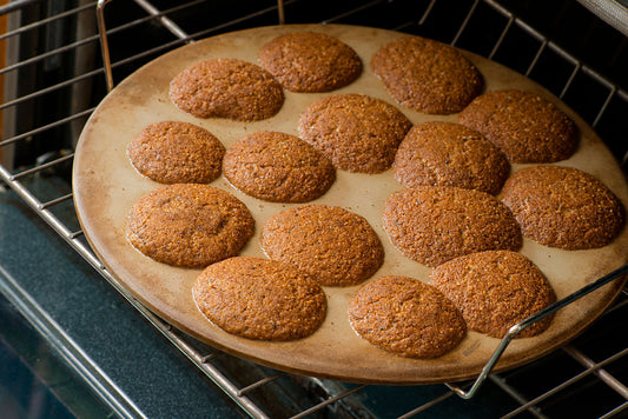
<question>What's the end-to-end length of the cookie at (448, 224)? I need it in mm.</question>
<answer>83 millimetres</answer>
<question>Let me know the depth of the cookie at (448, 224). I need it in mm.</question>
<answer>737 millimetres</answer>
